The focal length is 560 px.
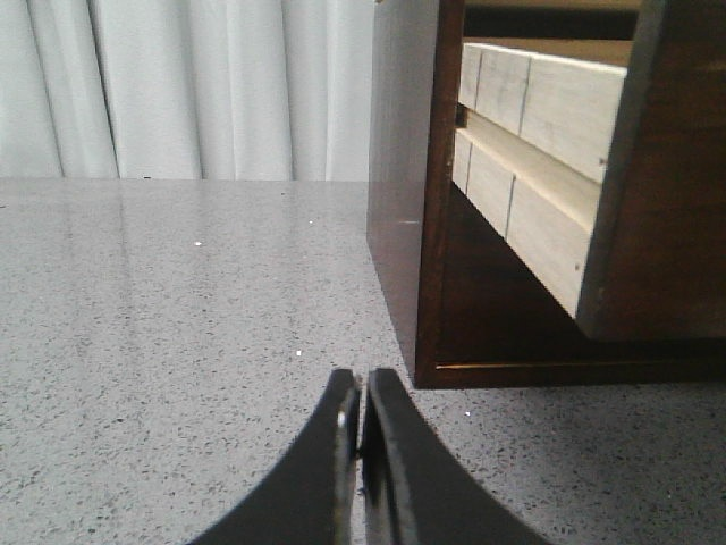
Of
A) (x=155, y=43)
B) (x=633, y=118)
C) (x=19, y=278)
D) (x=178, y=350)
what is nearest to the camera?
(x=633, y=118)

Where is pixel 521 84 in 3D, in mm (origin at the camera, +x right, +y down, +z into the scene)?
(51, -54, 182)

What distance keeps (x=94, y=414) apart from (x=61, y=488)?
0.050m

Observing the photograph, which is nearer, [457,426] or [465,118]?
[465,118]

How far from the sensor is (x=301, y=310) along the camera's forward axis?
0.395 m

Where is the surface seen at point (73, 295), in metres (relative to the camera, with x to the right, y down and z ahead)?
(-0.211, 0.033, 0.410)

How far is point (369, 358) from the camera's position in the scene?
1.106 ft

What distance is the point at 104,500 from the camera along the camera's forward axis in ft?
0.754

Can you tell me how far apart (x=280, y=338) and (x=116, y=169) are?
1.672ft

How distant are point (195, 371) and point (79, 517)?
4.16 inches

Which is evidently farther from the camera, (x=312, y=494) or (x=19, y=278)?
(x=19, y=278)

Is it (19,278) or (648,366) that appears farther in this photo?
(19,278)

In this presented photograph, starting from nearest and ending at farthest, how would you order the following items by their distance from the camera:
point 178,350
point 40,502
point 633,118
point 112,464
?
1. point 633,118
2. point 40,502
3. point 112,464
4. point 178,350

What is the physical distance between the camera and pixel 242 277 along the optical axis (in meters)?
0.449

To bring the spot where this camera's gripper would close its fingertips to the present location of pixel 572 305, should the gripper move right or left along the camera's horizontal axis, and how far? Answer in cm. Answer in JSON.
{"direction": "right", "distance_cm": 5.5}

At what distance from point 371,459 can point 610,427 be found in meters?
0.229

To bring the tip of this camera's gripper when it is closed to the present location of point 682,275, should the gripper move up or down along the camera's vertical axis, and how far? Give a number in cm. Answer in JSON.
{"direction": "up", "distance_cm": 2.7}

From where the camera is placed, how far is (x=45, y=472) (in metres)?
0.243

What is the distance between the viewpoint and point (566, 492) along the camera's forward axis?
0.789ft

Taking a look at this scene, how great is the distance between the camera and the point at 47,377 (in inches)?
12.23

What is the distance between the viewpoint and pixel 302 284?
440 millimetres

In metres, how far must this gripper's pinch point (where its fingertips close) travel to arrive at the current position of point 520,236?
0.093

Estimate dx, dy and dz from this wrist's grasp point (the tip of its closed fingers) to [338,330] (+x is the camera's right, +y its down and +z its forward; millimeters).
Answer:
(-16, 20, 252)

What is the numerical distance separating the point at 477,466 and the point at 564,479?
1.47 inches

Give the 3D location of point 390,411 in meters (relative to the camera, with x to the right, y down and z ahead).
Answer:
(0.004, 0.027, 0.093)

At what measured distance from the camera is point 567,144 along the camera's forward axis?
14.9 cm

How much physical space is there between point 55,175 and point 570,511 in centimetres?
74.5
